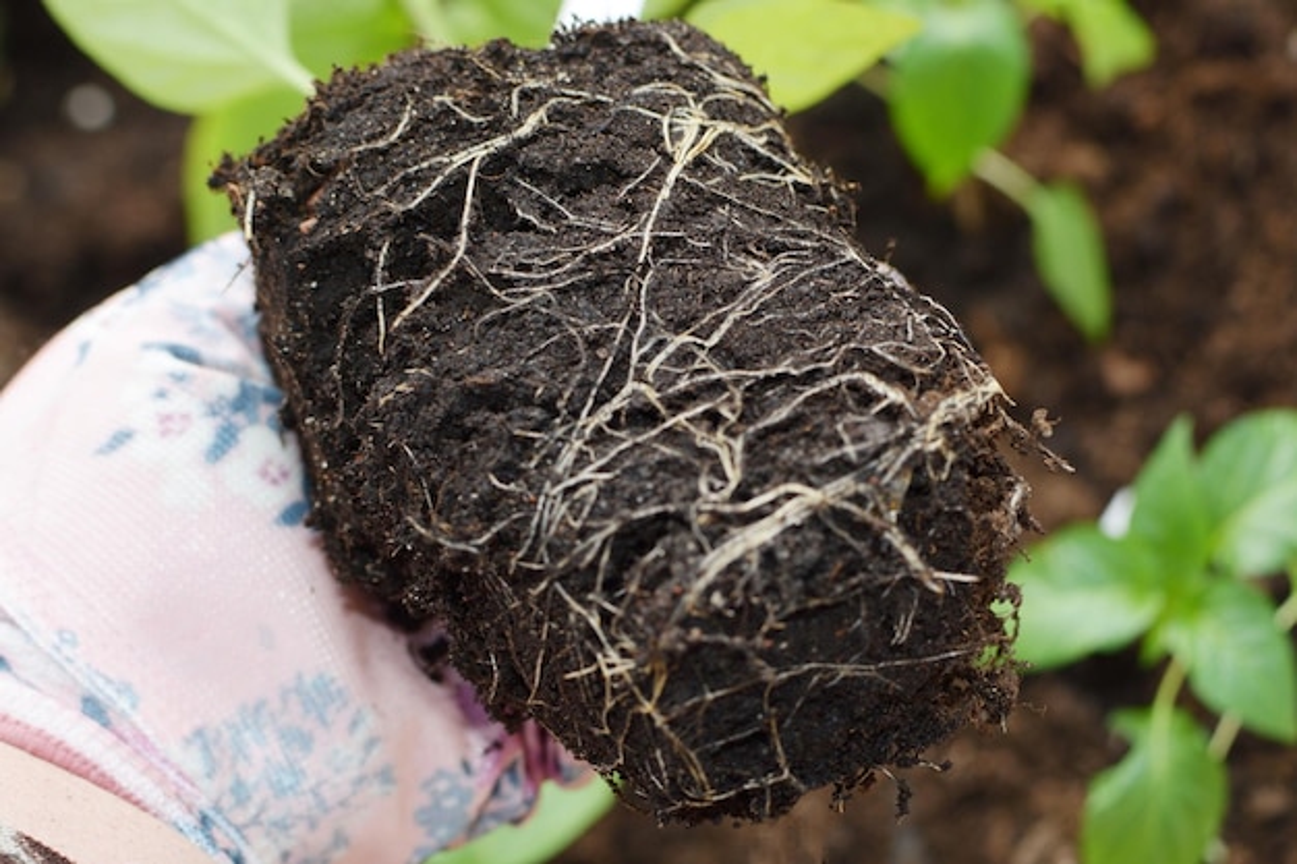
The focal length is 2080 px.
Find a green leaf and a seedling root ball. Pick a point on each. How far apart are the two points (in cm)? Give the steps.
Green leaf: pixel (1173, 504), depth: about 39.1 cm
Seedling root ball: pixel (637, 415), depth: about 27.3 cm
Gap in the image plane: about 10.1 cm
Depth gap = 39.1 - 27.3 = 11.8 cm
Distance = sqrt(gap in the image plane^2 + depth gap^2) = sqrt(10.1^2 + 11.8^2) = 15.5 cm
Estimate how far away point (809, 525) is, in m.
0.26
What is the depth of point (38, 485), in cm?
32.4
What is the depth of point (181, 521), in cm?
32.6
